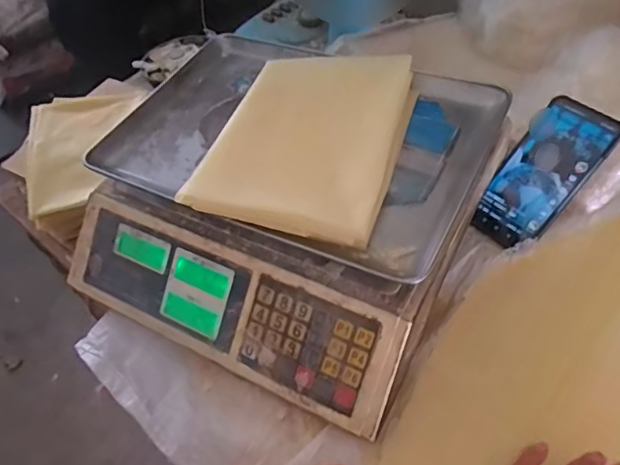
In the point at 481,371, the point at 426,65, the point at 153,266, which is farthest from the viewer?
the point at 426,65

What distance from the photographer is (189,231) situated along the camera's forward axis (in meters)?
0.452

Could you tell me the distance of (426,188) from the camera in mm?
416

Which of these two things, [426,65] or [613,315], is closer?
[613,315]

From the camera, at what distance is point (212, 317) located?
0.432m

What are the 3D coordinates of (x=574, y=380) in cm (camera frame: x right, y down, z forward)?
(21.6, 12.1, 41.5)

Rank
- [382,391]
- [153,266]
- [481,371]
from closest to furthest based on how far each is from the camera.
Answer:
[382,391] → [481,371] → [153,266]

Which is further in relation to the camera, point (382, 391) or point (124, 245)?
point (124, 245)

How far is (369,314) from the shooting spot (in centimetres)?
37.7

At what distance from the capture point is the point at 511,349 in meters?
0.434

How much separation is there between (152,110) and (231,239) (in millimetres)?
180

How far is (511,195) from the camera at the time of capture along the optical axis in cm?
50.9

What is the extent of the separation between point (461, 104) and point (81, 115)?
0.521 metres

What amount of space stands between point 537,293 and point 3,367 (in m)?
1.024

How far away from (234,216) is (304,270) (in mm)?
70

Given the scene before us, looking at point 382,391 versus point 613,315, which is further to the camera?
point 613,315

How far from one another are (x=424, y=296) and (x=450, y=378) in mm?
89

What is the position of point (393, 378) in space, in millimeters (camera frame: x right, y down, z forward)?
(61, 108, 373)

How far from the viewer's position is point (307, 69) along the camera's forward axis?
505 millimetres

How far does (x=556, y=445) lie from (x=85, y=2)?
3.816ft

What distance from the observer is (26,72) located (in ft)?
4.748

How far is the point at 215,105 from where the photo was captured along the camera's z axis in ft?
1.714

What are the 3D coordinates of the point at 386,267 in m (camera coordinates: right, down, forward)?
(0.056, 0.026, 0.372)
